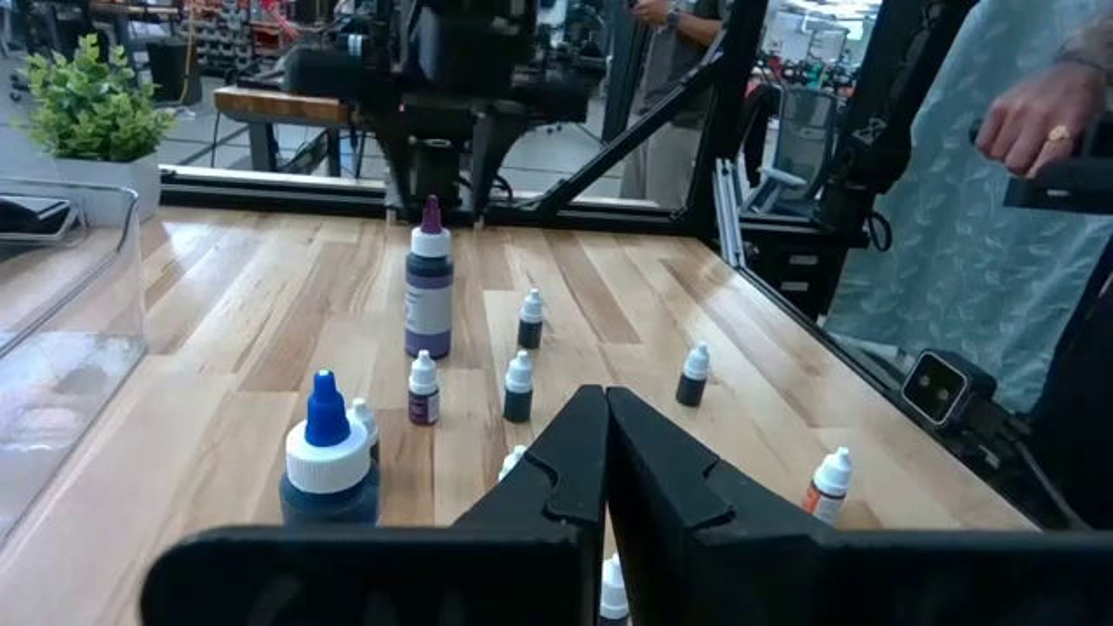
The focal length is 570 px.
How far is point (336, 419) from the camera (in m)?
0.195
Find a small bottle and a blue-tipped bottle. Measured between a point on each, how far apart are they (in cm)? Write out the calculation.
Small bottle: pixel (698, 364), depth ≈ 40.5 cm
Blue-tipped bottle: pixel (331, 486), depth ≈ 19.1 cm
Gap in the image plane ≈ 17.8 cm
Depth gap = 40.5 − 19.1 = 21.4 cm
Total distance = √(gap in the image plane² + depth gap²) = √(17.8² + 21.4²) = 27.8 cm
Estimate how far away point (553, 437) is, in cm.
8.1
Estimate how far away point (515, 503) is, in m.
0.062
